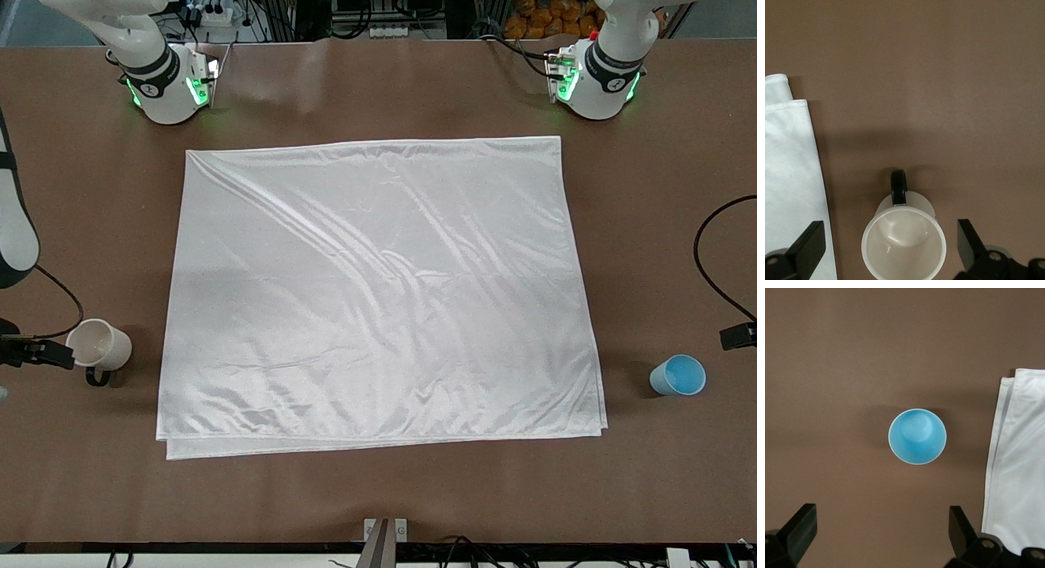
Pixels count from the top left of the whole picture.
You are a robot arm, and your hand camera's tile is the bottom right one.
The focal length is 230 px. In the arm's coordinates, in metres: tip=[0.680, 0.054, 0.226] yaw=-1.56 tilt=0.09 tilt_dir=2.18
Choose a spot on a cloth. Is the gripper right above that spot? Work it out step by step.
Cloth: pixel (1041, 462)
Where the gripper would land: (898, 460)
Gap right in the picture ~ 0.234 m
Gap up in the picture ~ -0.027 m
Picture right, in the arm's axes = (cos(yaw), sin(yaw)) = (cos(-1.56), sin(-1.56)) = (0.011, -1.000)
Picture up, in the arm's axes = (-sin(yaw), cos(yaw)) = (1.000, 0.011)
Move = gap right * picture right + gap up * picture up = 0.234 * (0.011, -1.000) + (-0.027) * (1.000, 0.011) = (-0.024, -0.234) m
Goal = tip + move = (0.680, 0.054) + (-0.024, -0.234) = (0.656, -0.180) m
Length of the move = sqrt((-0.024)**2 + (-0.234)**2) = 0.235 m
Lined up (within 0.02 m)? 0.235 >= 0.02, so no
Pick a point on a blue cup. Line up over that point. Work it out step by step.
Blue cup: pixel (917, 436)
Where the gripper would land: (898, 460)
Gap right in the picture ~ 0.026 m
Gap up in the picture ~ 0.020 m
Picture right, in the arm's axes = (cos(yaw), sin(yaw)) = (cos(-1.56), sin(-1.56)) = (0.011, -1.000)
Picture up, in the arm's axes = (-sin(yaw), cos(yaw)) = (1.000, 0.011)
Move = gap right * picture right + gap up * picture up = 0.026 * (0.011, -1.000) + 0.020 * (1.000, 0.011) = (0.020, -0.026) m
Goal = tip + move = (0.680, 0.054) + (0.020, -0.026) = (0.700, 0.028) m
Length of the move = sqrt(0.020**2 + (-0.026)**2) = 0.033 m
Lined up to begin with (within 0.02 m)? 0.033 >= 0.02, so no
